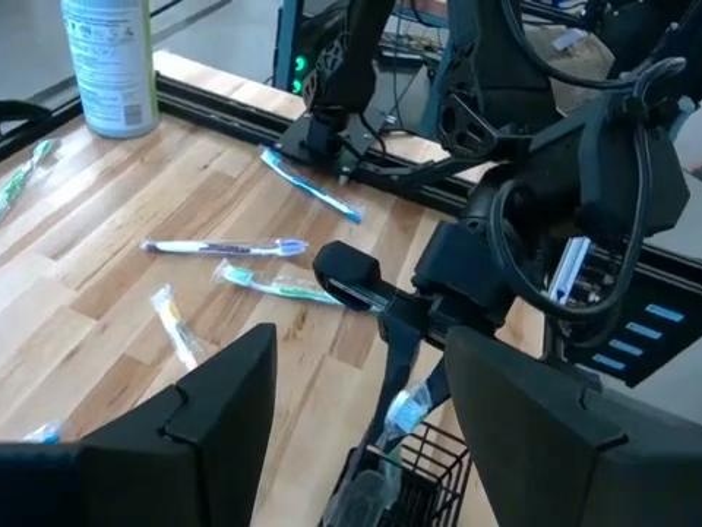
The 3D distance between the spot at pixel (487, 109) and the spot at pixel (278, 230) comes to 350 millimetres.
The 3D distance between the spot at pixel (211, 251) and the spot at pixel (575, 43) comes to 1759 millimetres.
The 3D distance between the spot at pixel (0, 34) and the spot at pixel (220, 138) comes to 2777 millimetres.
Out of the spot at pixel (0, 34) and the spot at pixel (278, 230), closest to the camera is the spot at pixel (278, 230).
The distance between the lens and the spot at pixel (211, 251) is 561 millimetres.
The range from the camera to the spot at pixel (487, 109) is 329 millimetres.
